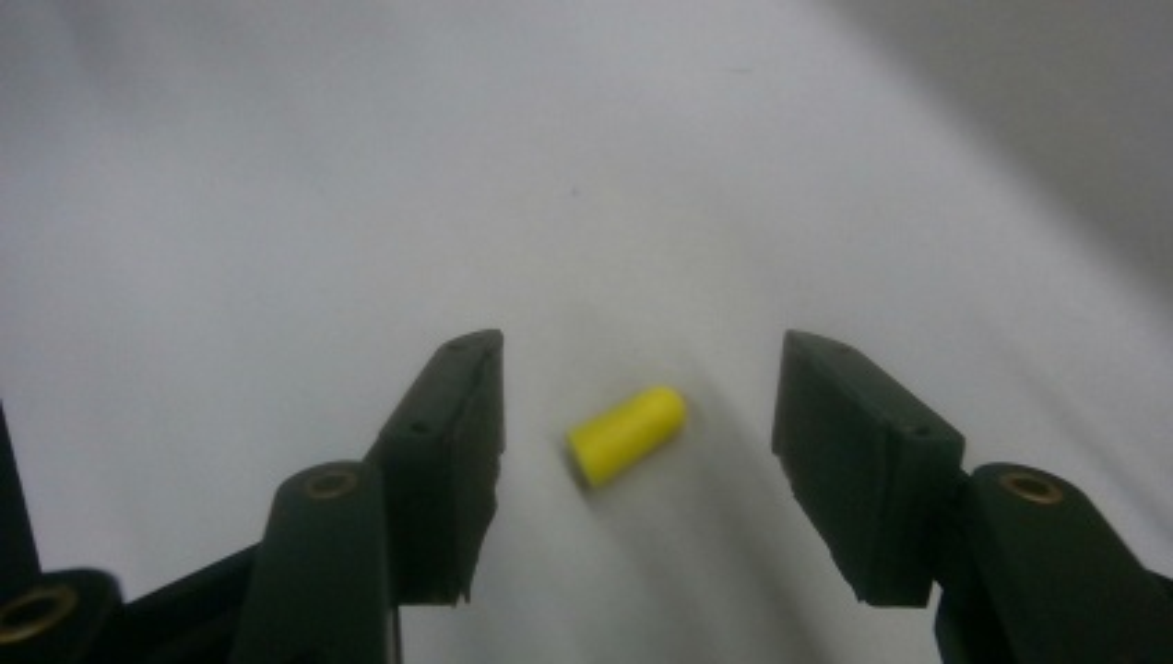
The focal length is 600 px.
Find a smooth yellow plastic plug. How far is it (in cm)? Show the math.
Position in the image: (626, 432)
Opposite edges: (611, 408), (641, 458)
Apparent span = √((641 - 611)² + (458 - 408)²) = 58 px
True span ≈ 1.1 cm
Distance from the camera = focal length × true span / apparent span = 600 × 1.1 / 58 = 11.4 cm
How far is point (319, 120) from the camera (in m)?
0.16
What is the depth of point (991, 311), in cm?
13.0
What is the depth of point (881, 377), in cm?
8.2
